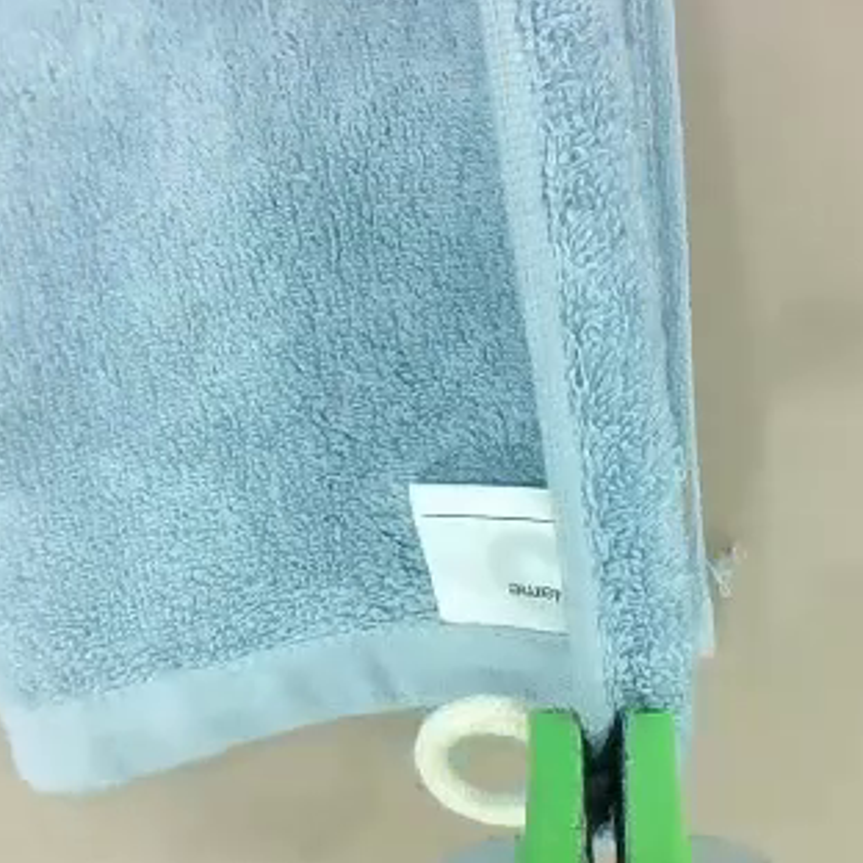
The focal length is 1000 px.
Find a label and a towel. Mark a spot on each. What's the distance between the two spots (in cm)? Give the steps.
Label: pixel (482, 554), depth: about 19.5 cm
Towel: pixel (225, 269), depth: about 17.5 cm
Offset in the image plane: about 7.1 cm
Depth offset = 19.5 - 17.5 = 2.0 cm
Straight-line distance = sqrt(offset in the image plane^2 + depth offset^2) = sqrt(7.1^2 + 2.0^2) = 7.4 cm
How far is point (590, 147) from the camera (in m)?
0.13
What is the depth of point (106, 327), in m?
0.17
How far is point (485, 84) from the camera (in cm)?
17.0
